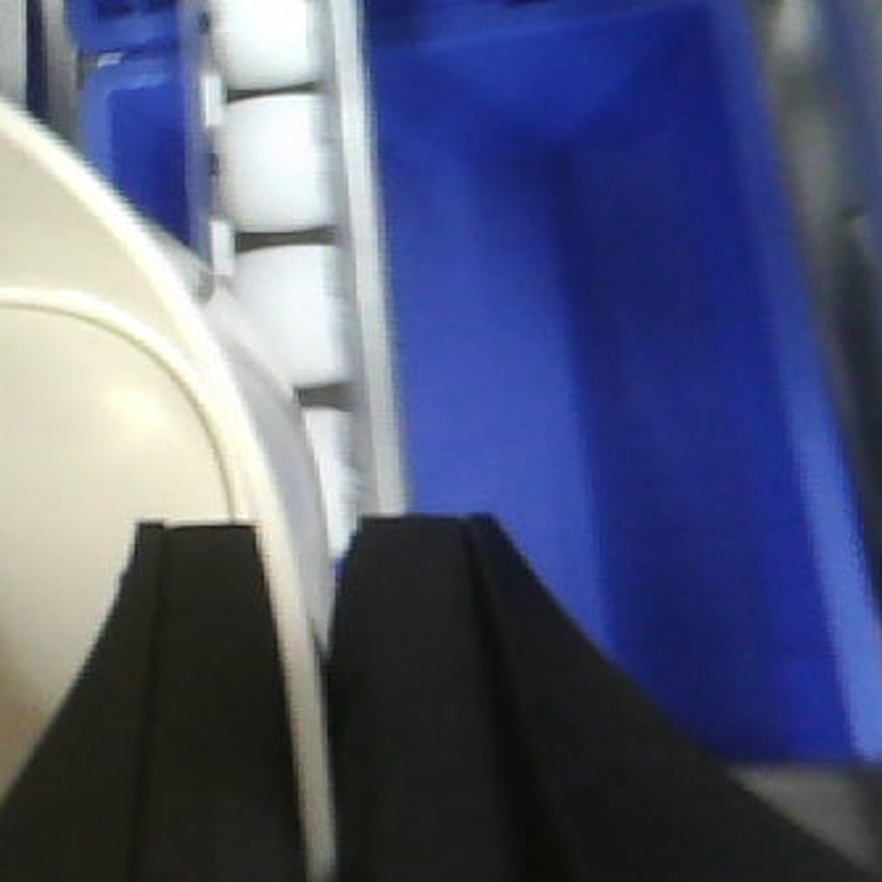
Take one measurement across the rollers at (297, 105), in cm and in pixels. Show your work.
Real size ~ 3.7 cm
Edge pixels: (202, 114), (366, 99)
Apparent size = sqrt((366 - 202)**2 + (114 - 99)**2) = 165 px
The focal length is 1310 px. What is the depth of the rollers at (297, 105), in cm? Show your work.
Depth = focal length * real size / apparent size = 1310 * 3.7 / 165 = 29.4 cm
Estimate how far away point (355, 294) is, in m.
0.273
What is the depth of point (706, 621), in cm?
70.1
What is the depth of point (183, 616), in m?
0.098
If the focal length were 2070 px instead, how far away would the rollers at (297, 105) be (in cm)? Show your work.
Depth = focal length * real size / apparent size = 2070 * 3.7 / 165 = 46.4 cm
